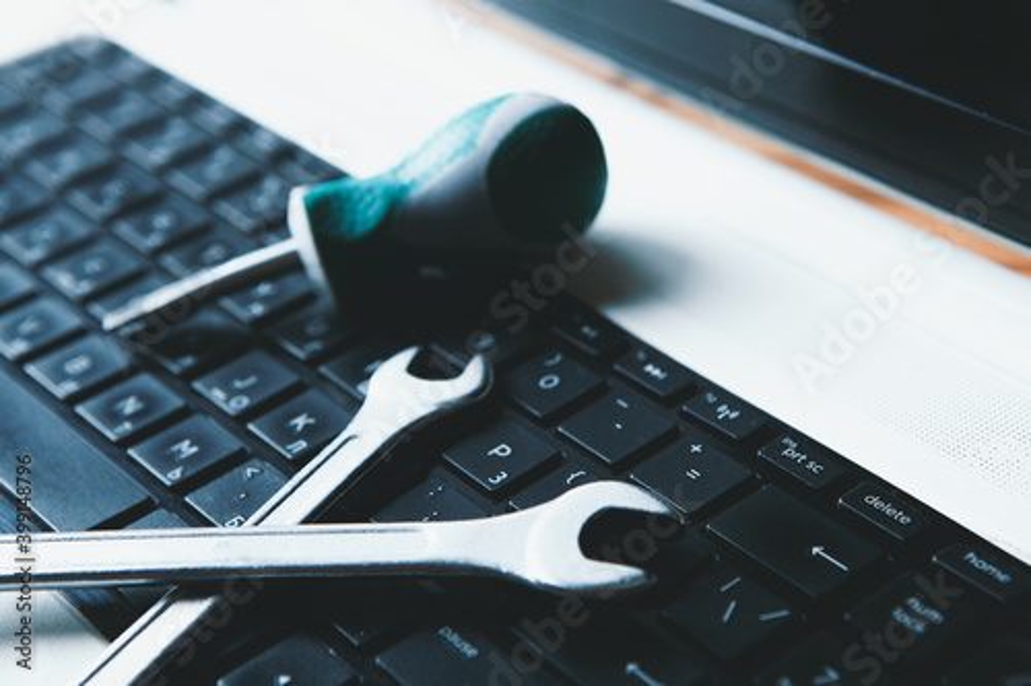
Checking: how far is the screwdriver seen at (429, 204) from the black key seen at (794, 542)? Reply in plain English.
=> Just about 0.116 m.
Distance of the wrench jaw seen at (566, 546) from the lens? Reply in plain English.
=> The wrench jaw seen at (566, 546) sits about 0.312 m away.
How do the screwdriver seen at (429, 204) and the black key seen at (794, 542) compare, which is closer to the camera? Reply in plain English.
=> The black key is closer to the camera.
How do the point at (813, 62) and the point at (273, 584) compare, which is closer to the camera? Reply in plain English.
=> The point at (273, 584) is nearer.
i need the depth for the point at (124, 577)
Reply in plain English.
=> Looks like 0.315 m.
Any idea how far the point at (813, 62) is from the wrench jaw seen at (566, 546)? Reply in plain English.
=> Straight line: 0.158 m.
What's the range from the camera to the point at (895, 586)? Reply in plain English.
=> Roughly 0.312 m from the viewpoint.
